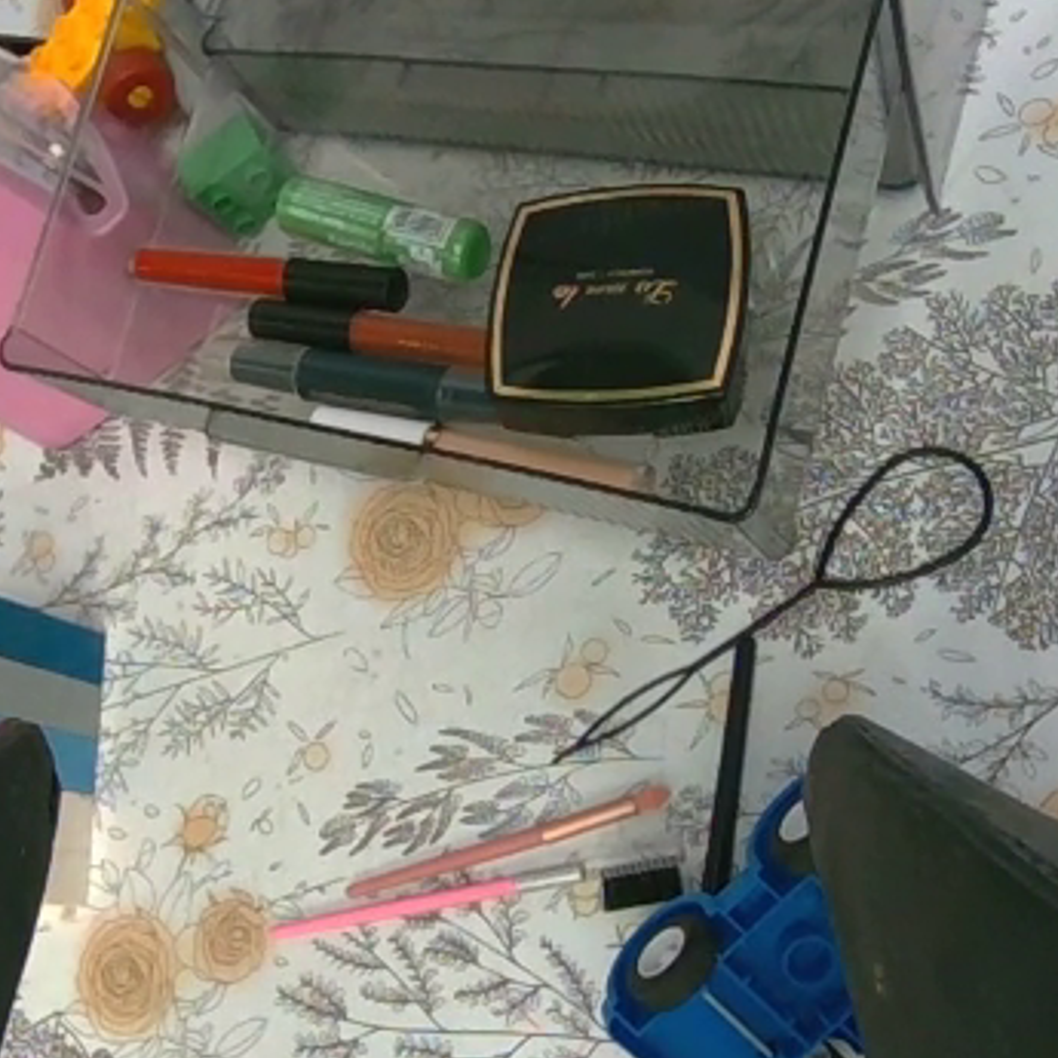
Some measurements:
Tell me if the black compact is wider than 4cm. Reply YES or NO. YES
Distance of the green tube from the lens? A rough figure will do. 39cm
Could you work out the distance between the blue toy car at column 725, row 992 and the green tube at column 338, row 216? A rough figure will do. 24cm
Find the distance between the blue toy car and the camera. A rough figure will do. 32cm
